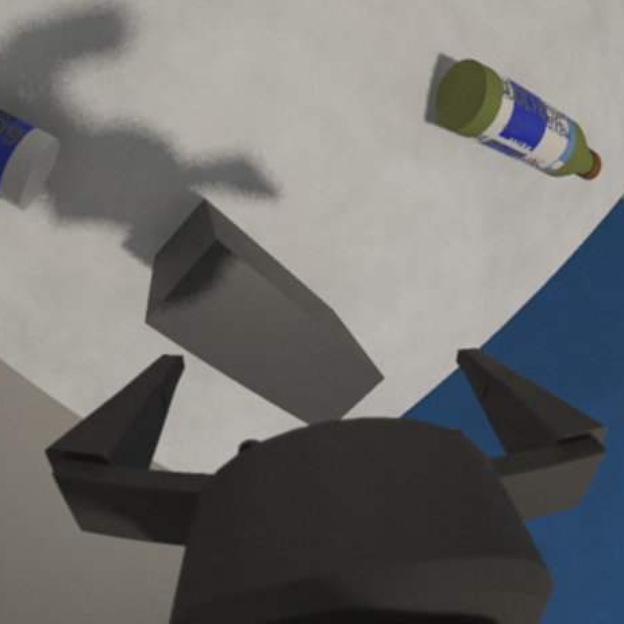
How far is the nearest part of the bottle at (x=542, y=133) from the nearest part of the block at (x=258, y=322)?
14.9 cm
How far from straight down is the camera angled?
33°
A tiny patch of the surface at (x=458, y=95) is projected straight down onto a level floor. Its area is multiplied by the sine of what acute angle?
0°
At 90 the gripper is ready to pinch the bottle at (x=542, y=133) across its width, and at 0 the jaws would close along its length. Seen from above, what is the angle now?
13°
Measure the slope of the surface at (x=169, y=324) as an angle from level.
0°
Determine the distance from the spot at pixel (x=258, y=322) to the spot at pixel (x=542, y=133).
23.6 cm
